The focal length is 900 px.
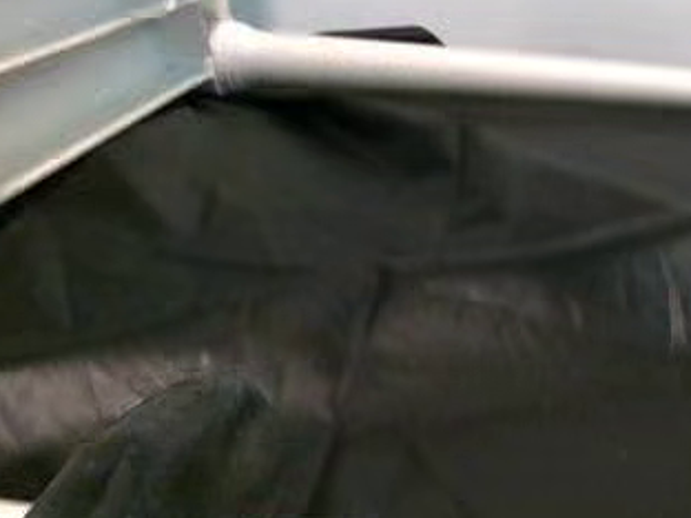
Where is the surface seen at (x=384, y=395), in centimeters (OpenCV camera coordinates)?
(1.2, 4.1, 27.3)

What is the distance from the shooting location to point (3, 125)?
387 millimetres

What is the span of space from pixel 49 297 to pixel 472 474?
161 mm

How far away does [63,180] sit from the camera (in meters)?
0.435

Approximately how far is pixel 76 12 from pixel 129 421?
38.1cm

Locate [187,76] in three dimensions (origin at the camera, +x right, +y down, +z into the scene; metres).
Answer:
(-0.094, -0.111, 0.558)

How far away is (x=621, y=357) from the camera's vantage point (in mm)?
300

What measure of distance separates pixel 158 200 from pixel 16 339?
0.492 ft

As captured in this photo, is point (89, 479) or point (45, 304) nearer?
point (89, 479)

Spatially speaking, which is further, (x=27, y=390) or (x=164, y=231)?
(x=164, y=231)

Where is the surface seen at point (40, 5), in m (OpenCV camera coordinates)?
(-0.128, -0.108, 0.399)

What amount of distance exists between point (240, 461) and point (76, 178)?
1.225 feet

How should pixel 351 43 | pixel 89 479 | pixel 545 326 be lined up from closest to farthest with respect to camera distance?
1. pixel 89 479
2. pixel 545 326
3. pixel 351 43

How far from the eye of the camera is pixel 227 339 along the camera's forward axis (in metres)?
0.298

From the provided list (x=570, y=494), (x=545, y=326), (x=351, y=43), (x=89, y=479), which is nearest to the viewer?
(x=89, y=479)

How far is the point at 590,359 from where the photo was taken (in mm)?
299

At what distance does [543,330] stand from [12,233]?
8.21 inches

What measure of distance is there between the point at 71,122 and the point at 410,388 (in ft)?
0.800

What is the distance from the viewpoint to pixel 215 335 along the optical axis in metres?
0.301

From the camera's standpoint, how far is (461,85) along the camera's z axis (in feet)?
1.622

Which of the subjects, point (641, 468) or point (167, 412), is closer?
point (167, 412)

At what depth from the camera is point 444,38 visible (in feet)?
2.471

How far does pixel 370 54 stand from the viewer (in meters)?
0.515
